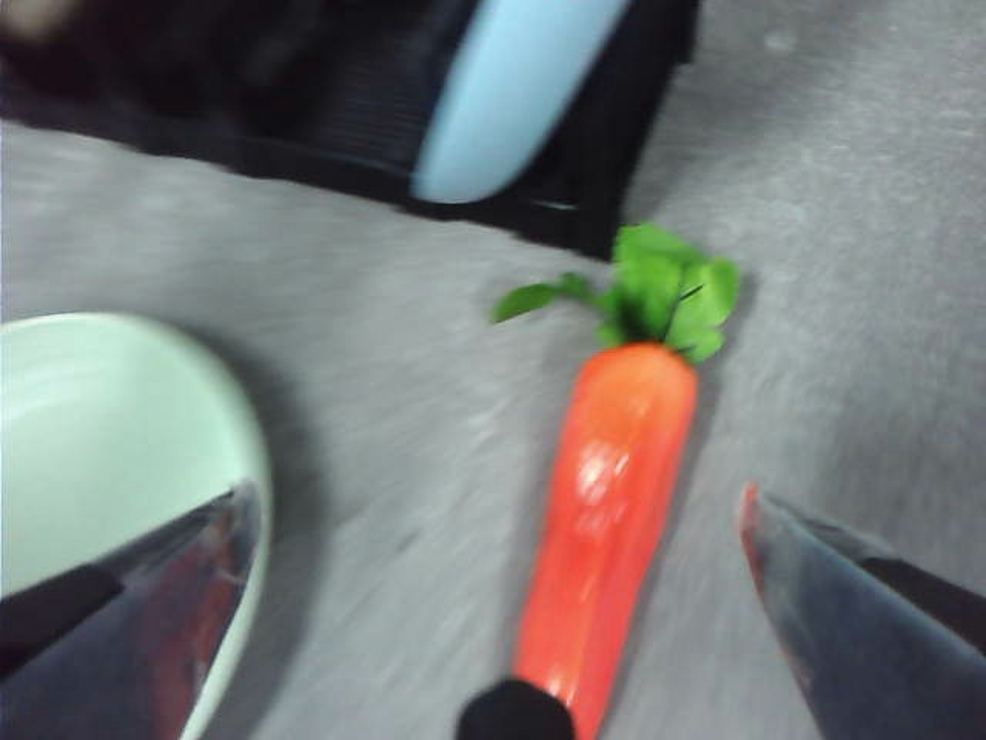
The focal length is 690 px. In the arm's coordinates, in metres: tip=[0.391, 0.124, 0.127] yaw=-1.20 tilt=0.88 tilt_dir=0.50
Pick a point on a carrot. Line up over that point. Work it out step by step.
Carrot: pixel (615, 511)
Where the gripper would land: (542, 582)
Gap right in the picture ~ 0.022 m
Gap up in the picture ~ 0.018 m
Picture right, in the arm's axes = (cos(yaw), sin(yaw)) = (cos(-1.20), sin(-1.20)) = (0.362, -0.932)
Picture up, in the arm's axes = (-sin(yaw), cos(yaw)) = (0.932, 0.362)
Move = gap right * picture right + gap up * picture up = 0.022 * (0.362, -0.932) + 0.018 * (0.932, 0.362) = (0.025, -0.014) m
Target = tip + move = (0.391, 0.124) + (0.025, -0.014) = (0.416, 0.110) m
Distance to move = sqrt(0.025**2 + (-0.014)**2) = 0.029 m
Lined up already (within 0.02 m)? 0.029 >= 0.02, so no
